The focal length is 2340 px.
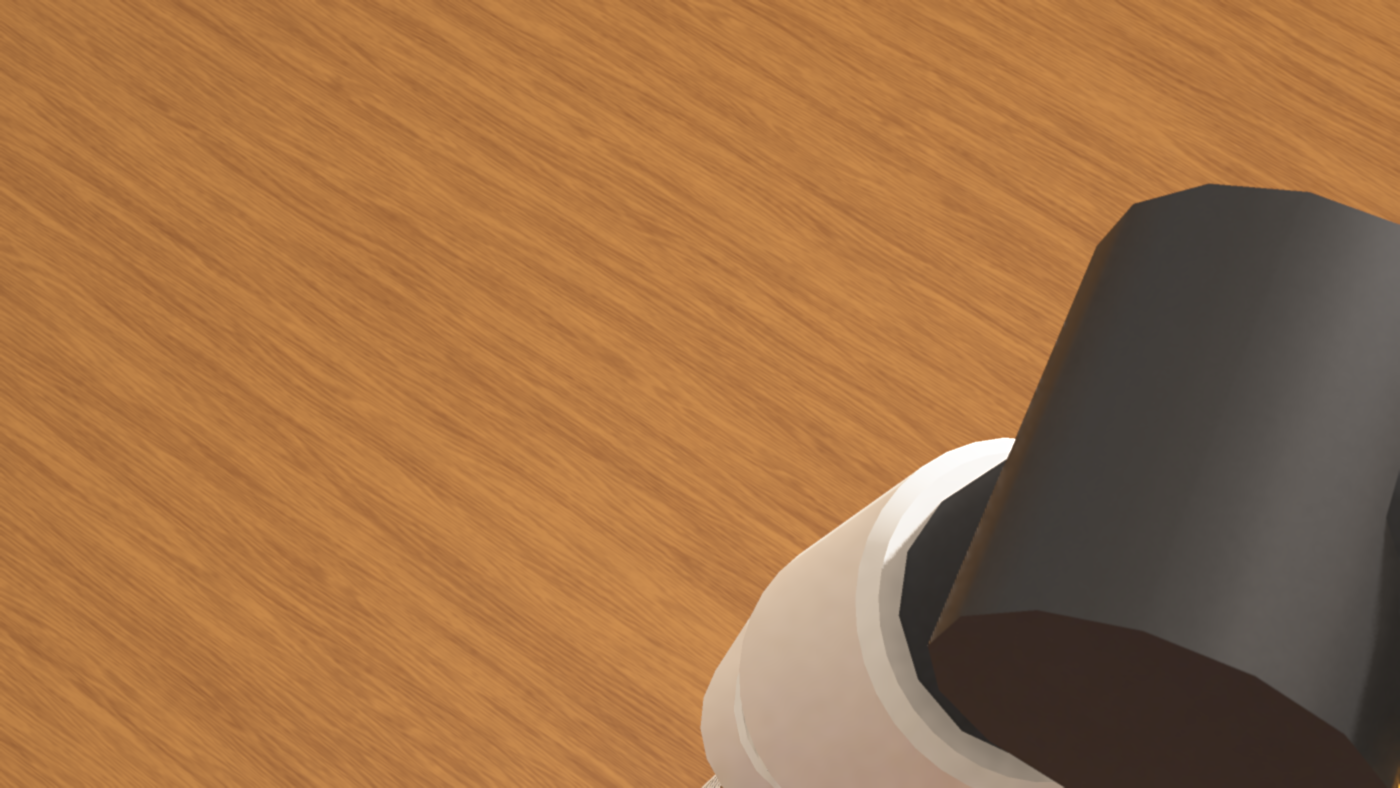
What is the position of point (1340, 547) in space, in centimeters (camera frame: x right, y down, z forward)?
(8.0, 1.9, 29.3)

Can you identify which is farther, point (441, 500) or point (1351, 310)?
point (441, 500)

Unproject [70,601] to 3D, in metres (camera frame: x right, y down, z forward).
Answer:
(-0.459, 0.151, 1.706)

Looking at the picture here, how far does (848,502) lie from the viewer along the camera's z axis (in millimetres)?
1744

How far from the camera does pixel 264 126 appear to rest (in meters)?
1.90

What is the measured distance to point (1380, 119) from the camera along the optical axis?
1.90m

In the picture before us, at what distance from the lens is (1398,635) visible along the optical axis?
0.972 feet

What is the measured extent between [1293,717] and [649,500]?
1461 millimetres

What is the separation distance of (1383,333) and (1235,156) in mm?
1629

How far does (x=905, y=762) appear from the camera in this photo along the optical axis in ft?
1.28

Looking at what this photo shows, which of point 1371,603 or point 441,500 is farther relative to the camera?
point 441,500

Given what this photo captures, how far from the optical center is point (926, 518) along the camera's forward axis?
39.1 cm

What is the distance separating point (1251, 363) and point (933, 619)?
0.285 ft

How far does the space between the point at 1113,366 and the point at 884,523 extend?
0.09 meters

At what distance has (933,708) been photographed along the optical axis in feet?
1.25

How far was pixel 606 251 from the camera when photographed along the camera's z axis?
1.84 metres

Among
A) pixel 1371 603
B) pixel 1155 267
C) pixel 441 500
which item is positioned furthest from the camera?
pixel 441 500

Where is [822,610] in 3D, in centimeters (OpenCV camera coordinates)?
(2.1, 3.7, 40.5)

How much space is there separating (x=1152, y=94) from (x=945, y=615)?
1.66 m

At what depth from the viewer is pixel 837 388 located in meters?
1.79

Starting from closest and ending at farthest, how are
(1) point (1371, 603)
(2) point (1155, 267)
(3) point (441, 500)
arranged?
(1) point (1371, 603) < (2) point (1155, 267) < (3) point (441, 500)

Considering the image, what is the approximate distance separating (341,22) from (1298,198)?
1.70 m
